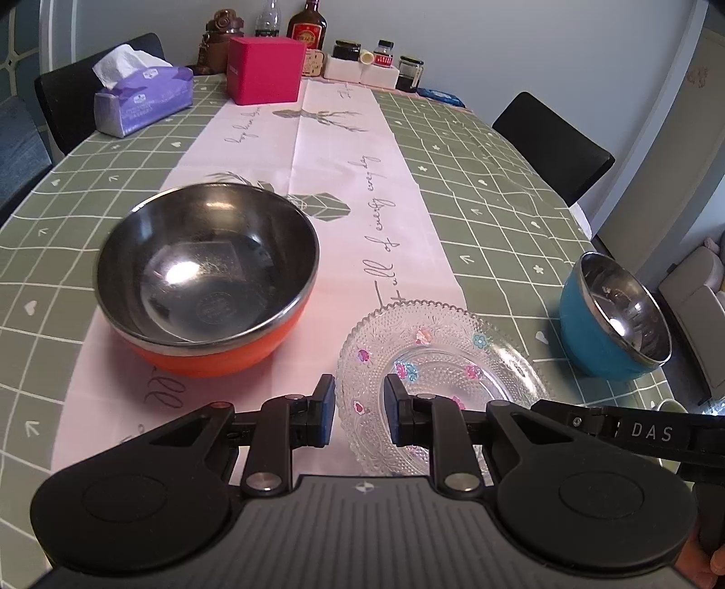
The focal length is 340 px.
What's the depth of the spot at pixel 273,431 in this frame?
8.1 cm.

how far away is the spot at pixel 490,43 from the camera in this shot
72.9 cm.

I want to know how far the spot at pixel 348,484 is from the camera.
6.0 cm.

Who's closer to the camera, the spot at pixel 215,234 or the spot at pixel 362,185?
The spot at pixel 215,234.

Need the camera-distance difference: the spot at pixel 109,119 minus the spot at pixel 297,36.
-30.4 cm.

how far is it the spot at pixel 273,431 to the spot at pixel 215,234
16.4 cm.

